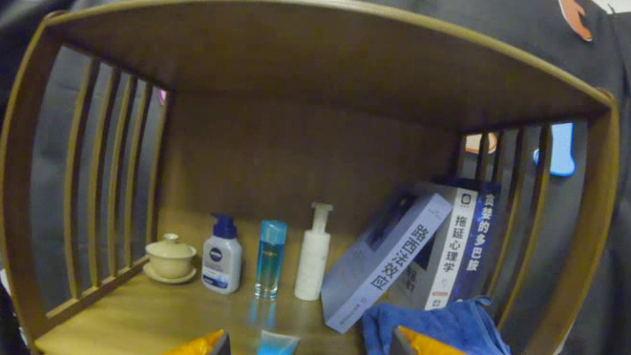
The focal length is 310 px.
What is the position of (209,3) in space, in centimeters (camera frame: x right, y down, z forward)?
(-7.9, -15.7, 19.4)

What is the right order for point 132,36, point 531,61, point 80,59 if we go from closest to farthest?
point 531,61 < point 132,36 < point 80,59

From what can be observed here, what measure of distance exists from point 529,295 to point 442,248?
1.668 feet

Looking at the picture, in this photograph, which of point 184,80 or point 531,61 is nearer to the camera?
point 531,61

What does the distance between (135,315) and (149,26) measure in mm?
395

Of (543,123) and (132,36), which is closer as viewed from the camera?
(132,36)

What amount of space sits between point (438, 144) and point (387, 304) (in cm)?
35.5

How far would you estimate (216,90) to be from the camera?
497 millimetres

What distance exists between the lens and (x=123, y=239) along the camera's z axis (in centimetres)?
43.3

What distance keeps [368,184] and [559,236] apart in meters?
0.560

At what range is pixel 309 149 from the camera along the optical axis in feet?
1.796

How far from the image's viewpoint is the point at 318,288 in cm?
49.0

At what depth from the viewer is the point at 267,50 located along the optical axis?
0.298 m

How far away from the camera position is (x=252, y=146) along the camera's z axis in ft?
1.784

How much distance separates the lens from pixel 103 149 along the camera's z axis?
33.5 centimetres

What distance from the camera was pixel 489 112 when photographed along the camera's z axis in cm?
37.3

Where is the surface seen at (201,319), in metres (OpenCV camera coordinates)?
(-0.156, 0.216, 0.363)

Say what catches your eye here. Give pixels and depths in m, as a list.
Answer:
- lidded ceramic cup (171, 256): 0.440 m
- white pump bottle (314, 253): 0.486 m
- top shelf (318, 41): 0.265 m
- blue cap (223, 226): 0.459 m
- slim blue bottle (270, 259): 0.466 m
- wooden countertop (146, 328): 0.305 m
